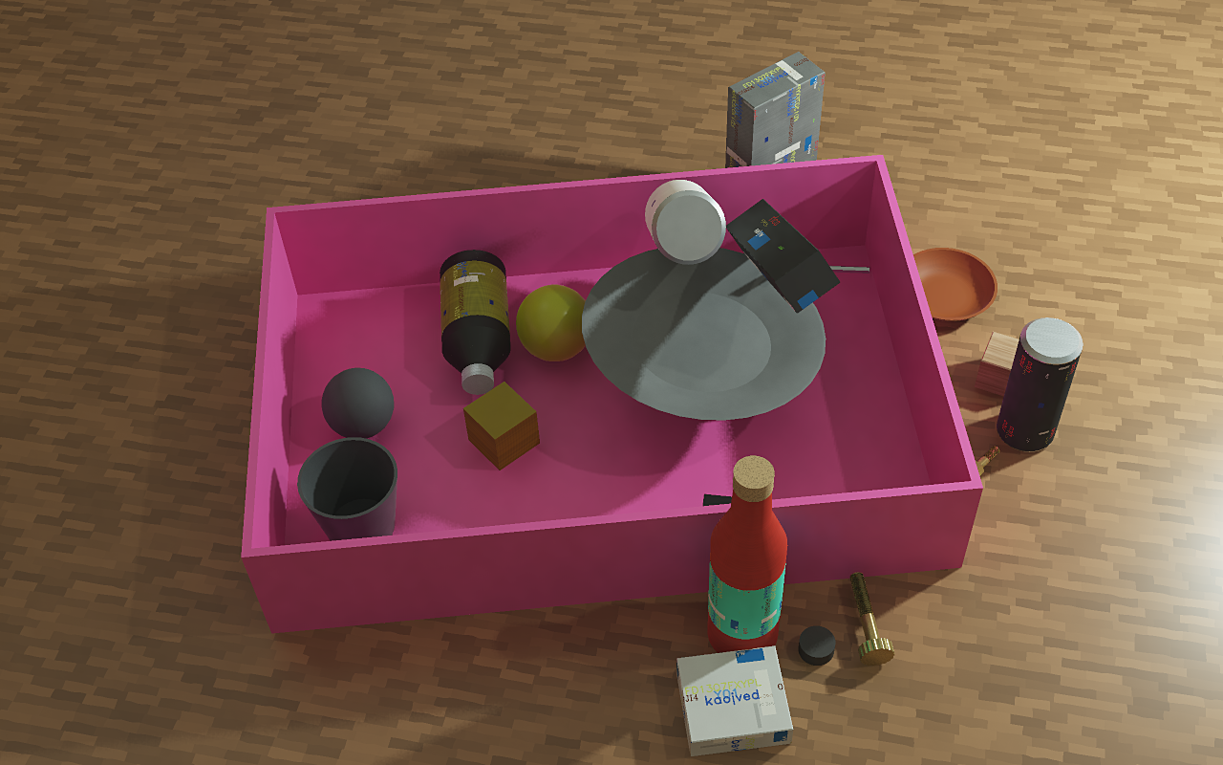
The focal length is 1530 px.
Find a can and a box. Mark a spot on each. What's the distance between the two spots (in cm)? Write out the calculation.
Can: pixel (685, 222), depth ≈ 135.1 cm
Box: pixel (734, 701), depth ≈ 123.0 cm
Offset in the image plane ≈ 39.9 cm
Depth offset = 135.1 - 123.0 = 12.1 cm
Distance = √(offset in the image plane² + depth offset²) = √(39.9² + 12.1²) = 41.7 cm
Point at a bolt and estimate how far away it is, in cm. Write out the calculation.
Pixel: (873, 644)
Edge pixels: (856, 572), (879, 665)
Span in the image = √((879 - 856)² + (665 - 572)²) = 96 px
True span ≈ 8.4 cm
Depth = focal length × true span / span in the image = 1530 × 8.4 / 96 = 133.9 cm
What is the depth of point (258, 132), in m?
1.723
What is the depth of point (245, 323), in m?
1.541
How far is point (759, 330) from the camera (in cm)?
142.9
